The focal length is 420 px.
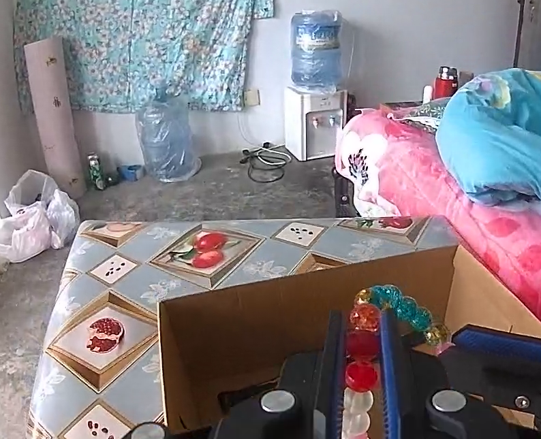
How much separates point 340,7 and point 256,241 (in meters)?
1.807

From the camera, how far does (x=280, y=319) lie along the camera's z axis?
391mm

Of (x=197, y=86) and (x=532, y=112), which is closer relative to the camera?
(x=532, y=112)

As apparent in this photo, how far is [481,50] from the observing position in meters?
2.173

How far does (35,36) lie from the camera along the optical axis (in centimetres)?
172.3

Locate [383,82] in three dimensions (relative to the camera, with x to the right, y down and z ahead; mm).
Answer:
(613, -778, 2209)

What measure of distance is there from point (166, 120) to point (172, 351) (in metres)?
1.741

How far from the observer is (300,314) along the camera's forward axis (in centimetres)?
39.3

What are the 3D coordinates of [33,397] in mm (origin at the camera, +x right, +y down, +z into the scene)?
(-285, 197, 397)

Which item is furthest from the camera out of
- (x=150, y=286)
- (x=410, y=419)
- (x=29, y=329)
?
(x=29, y=329)

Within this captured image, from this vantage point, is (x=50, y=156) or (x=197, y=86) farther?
(x=197, y=86)

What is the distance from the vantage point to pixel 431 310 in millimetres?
424

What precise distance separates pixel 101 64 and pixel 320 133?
1202 mm

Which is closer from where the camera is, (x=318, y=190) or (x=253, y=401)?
(x=253, y=401)

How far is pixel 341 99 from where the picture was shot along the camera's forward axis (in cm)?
204.0

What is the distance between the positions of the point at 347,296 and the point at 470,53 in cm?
235.9

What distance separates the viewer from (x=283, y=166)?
6.955 feet

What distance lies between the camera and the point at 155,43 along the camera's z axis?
1909 millimetres

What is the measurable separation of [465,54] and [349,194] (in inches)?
66.81

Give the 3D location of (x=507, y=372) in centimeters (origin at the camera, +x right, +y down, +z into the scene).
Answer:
(7.8, 5.3, 11.8)

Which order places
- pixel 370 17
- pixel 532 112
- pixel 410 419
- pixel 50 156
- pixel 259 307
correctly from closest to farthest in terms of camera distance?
pixel 410 419
pixel 259 307
pixel 532 112
pixel 50 156
pixel 370 17

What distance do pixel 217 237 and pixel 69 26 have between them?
1.748 metres

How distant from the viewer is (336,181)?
114.0 centimetres
